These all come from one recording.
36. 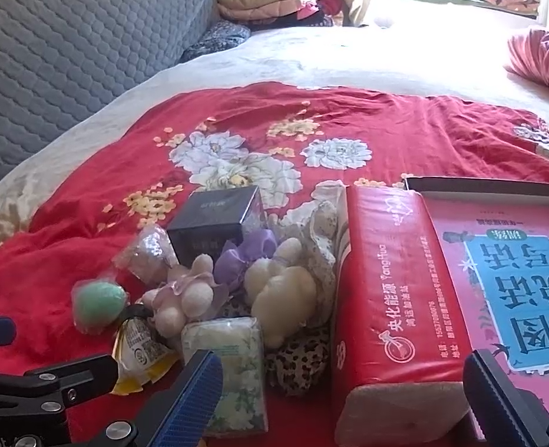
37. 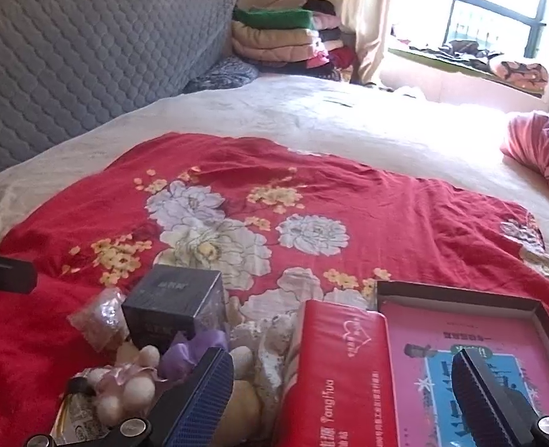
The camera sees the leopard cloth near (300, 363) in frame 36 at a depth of nine inches.
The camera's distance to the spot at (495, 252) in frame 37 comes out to nineteen inches.
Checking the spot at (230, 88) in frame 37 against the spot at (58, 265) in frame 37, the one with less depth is the spot at (58, 265) in frame 37.
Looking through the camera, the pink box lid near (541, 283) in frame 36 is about eleven inches away.
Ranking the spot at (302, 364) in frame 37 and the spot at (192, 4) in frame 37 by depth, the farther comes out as the spot at (192, 4) in frame 37.
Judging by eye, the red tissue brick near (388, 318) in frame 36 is seven inches from the camera.
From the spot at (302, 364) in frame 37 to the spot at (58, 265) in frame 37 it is fifteen inches.
